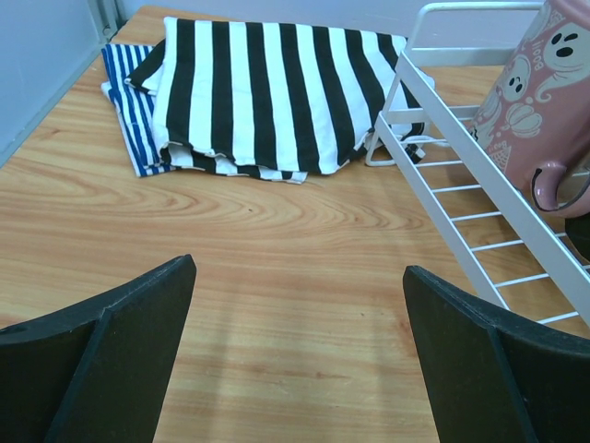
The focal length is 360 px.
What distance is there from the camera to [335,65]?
400 mm

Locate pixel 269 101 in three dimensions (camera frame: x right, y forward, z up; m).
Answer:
(-0.031, 0.354, 0.122)

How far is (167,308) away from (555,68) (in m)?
0.25

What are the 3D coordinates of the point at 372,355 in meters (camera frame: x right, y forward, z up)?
(0.046, 0.227, -0.083)

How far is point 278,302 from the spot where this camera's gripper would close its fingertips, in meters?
0.10

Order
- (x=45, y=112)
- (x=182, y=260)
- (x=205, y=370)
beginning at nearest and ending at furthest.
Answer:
(x=182, y=260)
(x=205, y=370)
(x=45, y=112)

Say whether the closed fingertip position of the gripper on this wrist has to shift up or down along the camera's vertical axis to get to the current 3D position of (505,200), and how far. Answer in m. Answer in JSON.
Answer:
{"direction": "up", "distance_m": 0.031}

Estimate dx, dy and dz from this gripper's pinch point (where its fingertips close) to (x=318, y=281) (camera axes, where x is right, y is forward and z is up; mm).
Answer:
(13, 106, -21)

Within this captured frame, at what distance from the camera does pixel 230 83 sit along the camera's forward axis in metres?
0.36

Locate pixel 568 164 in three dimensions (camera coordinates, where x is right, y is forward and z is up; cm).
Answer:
(18.8, 25.0, 4.2)

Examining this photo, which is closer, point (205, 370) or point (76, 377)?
point (76, 377)

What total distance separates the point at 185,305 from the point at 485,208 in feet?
0.92

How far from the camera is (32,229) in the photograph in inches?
9.98

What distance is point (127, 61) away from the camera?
1.221ft

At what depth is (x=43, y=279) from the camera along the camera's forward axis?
232 mm

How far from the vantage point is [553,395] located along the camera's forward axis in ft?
0.20

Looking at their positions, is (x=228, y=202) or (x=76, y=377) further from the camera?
(x=228, y=202)

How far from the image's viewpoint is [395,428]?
0.20 meters

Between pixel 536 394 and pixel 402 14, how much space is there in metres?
0.52

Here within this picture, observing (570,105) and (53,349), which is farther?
(570,105)

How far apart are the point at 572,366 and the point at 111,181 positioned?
12.21 inches

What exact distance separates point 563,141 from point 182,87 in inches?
12.48

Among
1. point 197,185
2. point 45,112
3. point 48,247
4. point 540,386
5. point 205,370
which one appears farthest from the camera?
point 45,112

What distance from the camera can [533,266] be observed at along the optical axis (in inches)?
11.28

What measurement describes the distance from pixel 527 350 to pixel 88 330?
0.09 meters

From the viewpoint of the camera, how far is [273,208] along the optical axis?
292 mm

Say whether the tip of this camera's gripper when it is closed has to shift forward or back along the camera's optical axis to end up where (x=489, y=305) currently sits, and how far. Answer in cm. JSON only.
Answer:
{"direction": "back", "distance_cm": 5.1}
